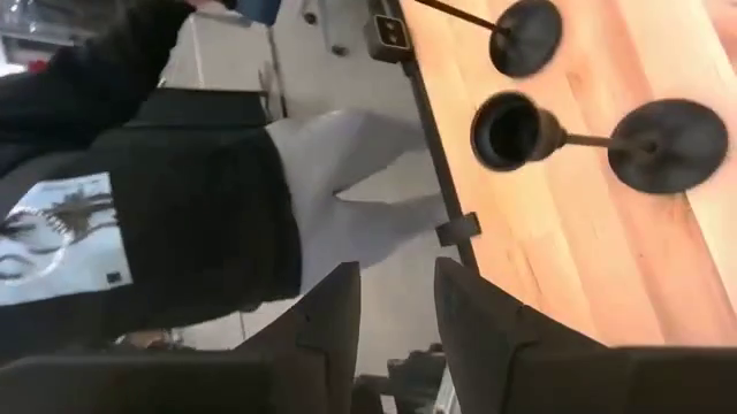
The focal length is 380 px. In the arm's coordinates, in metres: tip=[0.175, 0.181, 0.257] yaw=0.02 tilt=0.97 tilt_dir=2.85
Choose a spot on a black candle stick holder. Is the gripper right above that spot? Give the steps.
Black candle stick holder: pixel (666, 145)
Going straight down, the gripper lands at: (683, 212)
Offset right in the picture ≈ -0.012 m
Offset up in the picture ≈ 0.049 m
Picture right, in the arm's axes = (cos(yaw), sin(yaw)) = (cos(0.02), sin(0.02)) = (1.000, 0.020)
Picture up, in the arm's axes = (-sin(yaw), cos(yaw)) = (-0.020, 1.000)
Move = offset right * picture right + offset up * picture up = -0.012 * (1.000, 0.020) + 0.049 * (-0.020, 1.000) = (-0.013, 0.049) m
New position = tip + move = (0.175, 0.181) + (-0.013, 0.049) = (0.162, 0.230) m
Length of the move = sqrt((-0.013)^2 + 0.049^2) = 0.051 m
Lined up (within 0.02 m)? 0.051 >= 0.02, so no
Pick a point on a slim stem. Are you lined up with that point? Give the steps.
Slim stem: pixel (481, 22)
Going straight down, the gripper lands at: (683, 212)
Offset right in the picture ≈ -0.133 m
Offset up in the picture ≈ 0.158 m
Picture right, in the arm's axes = (cos(yaw), sin(yaw)) = (cos(0.02), sin(0.02)) = (1.000, 0.020)
Picture up, in the arm's axes = (-sin(yaw), cos(yaw)) = (-0.020, 1.000)
Move = offset right * picture right + offset up * picture up = -0.133 * (1.000, 0.020) + 0.158 * (-0.020, 1.000) = (-0.136, 0.155) m
New position = tip + move = (0.175, 0.181) + (-0.136, 0.155) = (0.039, 0.336) m
Length of the move = sqrt((-0.136)^2 + 0.155^2) = 0.206 m
Lined up (within 0.02 m)? 0.206 >= 0.02, so no
